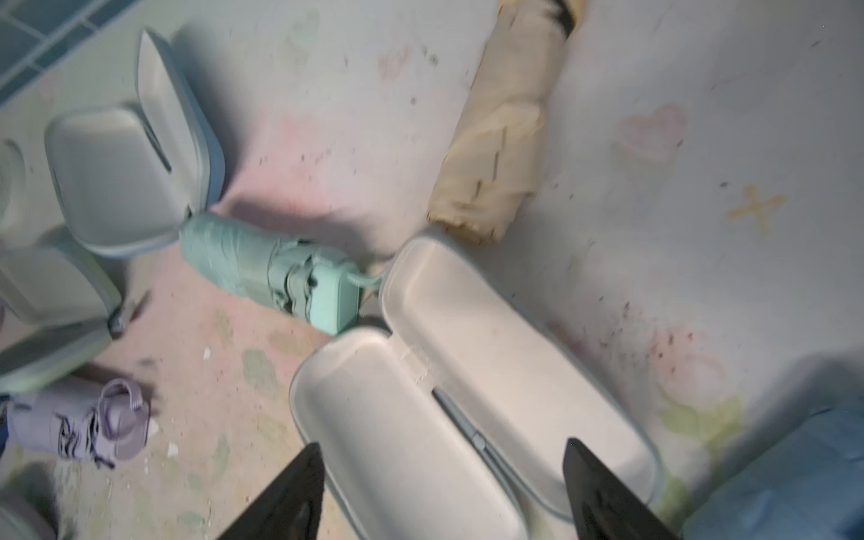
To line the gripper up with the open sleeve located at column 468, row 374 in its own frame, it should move 0.8 inches right and 2.4 inches down.
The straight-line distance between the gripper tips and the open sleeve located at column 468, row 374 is 4.7 inches.
